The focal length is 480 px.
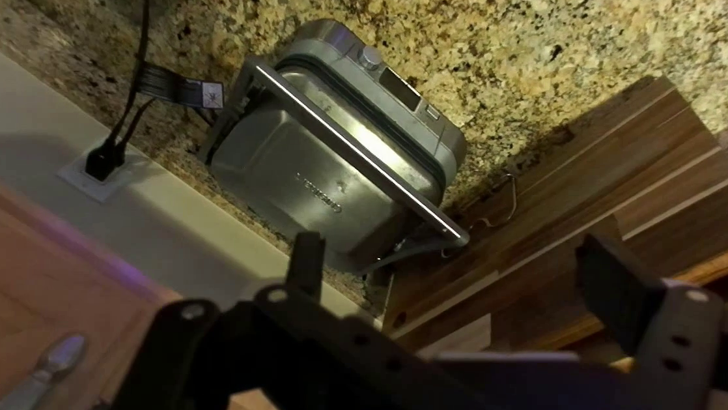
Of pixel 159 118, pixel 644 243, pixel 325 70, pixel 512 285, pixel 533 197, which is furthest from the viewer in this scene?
pixel 159 118

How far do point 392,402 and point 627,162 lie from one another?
55.4cm

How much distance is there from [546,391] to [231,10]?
2.336ft

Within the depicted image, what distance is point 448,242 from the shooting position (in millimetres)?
594

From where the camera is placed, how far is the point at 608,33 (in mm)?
601

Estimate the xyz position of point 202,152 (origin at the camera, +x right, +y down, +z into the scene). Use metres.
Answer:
(-0.238, -0.078, 0.706)

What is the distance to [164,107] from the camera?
0.771 meters

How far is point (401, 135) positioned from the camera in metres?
0.640

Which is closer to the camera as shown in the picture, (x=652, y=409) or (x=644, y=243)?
(x=652, y=409)

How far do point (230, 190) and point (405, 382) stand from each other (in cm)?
65.4

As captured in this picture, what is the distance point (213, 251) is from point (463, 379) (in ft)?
2.237

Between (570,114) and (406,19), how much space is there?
0.864 ft

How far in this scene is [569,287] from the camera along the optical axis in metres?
0.486

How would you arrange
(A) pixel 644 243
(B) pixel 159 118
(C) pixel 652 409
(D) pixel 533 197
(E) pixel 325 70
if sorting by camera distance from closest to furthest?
(C) pixel 652 409 < (A) pixel 644 243 < (E) pixel 325 70 < (D) pixel 533 197 < (B) pixel 159 118

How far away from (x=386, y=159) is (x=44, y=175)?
448 millimetres

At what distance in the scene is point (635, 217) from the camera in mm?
477

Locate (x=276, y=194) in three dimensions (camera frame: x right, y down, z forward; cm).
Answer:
(-12.2, -1.4, 66.3)

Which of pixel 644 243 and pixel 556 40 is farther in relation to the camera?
pixel 556 40

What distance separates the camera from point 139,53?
61.3 cm

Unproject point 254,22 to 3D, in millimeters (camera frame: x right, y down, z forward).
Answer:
(-158, -262, 689)

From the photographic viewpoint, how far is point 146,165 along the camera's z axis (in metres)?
0.731

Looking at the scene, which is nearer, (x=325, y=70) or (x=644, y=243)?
(x=644, y=243)

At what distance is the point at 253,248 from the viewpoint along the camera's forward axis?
2.530 ft
